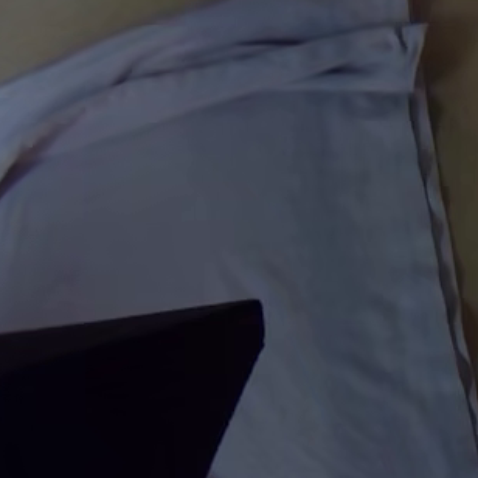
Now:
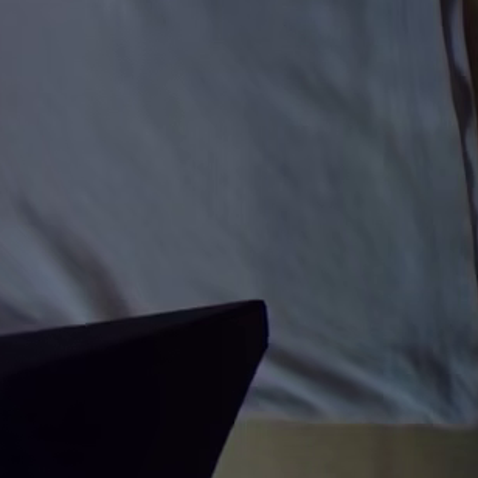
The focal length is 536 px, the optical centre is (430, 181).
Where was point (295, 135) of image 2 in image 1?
[358, 397]
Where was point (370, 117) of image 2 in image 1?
[406, 384]
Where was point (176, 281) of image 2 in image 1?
out of view
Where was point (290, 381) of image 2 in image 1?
out of view
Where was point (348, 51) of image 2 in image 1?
[389, 343]
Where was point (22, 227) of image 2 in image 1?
hidden
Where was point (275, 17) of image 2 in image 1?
[338, 319]
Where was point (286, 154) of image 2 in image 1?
[352, 408]
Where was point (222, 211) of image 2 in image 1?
[310, 444]
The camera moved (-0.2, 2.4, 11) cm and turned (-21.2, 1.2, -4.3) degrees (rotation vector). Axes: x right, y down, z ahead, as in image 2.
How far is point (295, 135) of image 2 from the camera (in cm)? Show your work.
Match in image 1: (358, 397)
Lens distortion: too large to triangulate
Depth: about 18.6 cm
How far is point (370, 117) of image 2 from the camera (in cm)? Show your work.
Match in image 1: (406, 384)
Lens distortion: too large to triangulate
Depth: about 18.4 cm
